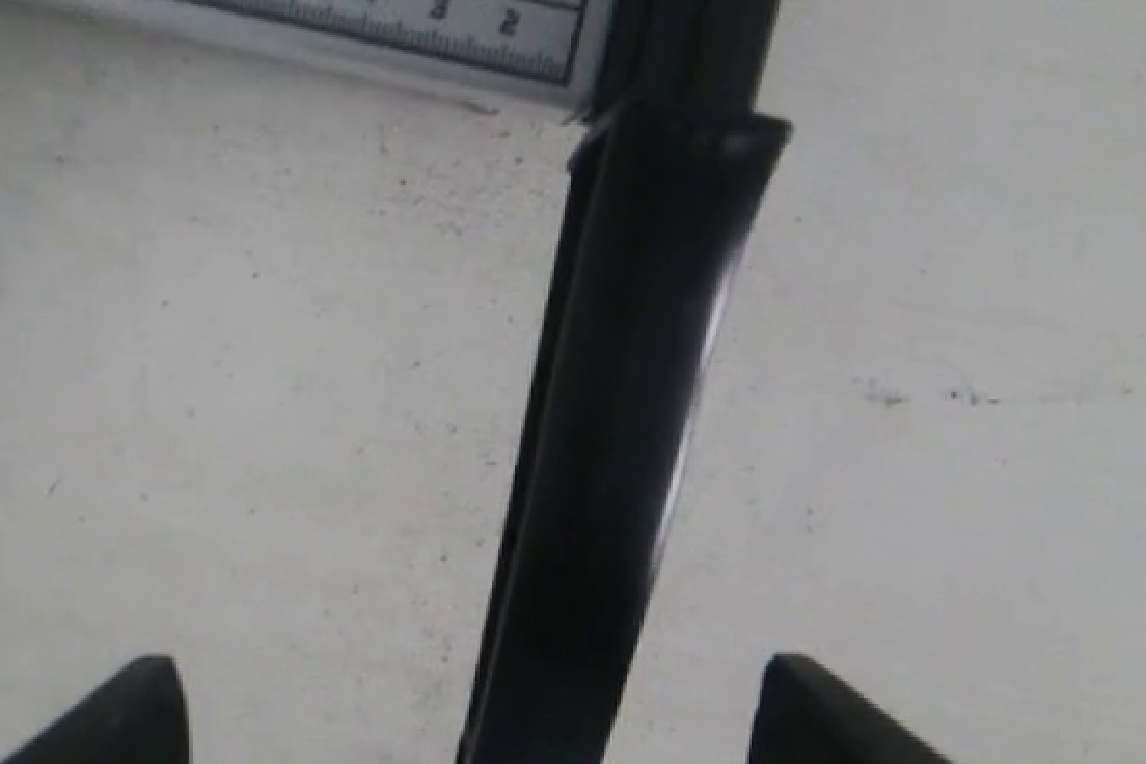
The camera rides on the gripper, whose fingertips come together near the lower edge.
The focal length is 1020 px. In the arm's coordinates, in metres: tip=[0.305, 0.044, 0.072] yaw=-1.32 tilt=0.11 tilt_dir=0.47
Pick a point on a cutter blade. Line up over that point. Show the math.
Cutter blade: pixel (617, 416)
Spot straight below the gripper: (474, 684)
Gap right in the picture ≈ 0.015 m
Gap up in the picture ≈ 0.036 m
Picture right, in the arm's axes = (cos(yaw), sin(yaw)) = (cos(-1.32), sin(-1.32)) = (0.248, -0.969)
Picture up, in the arm's axes = (-sin(yaw), cos(yaw)) = (0.969, 0.248)
Move = gap right × picture right + gap up × picture up = 0.015 × (0.248, -0.969) + 0.036 × (0.969, 0.248) = (0.039, -0.006) m
New position = tip + move = (0.305, 0.044) + (0.039, -0.006) = (0.344, 0.038) m
Length of the move = √(0.039² + (-0.006)²) = 0.039 m
Lined up before moving (within 0.02 m)? 0.039 ≥ 0.02, so no
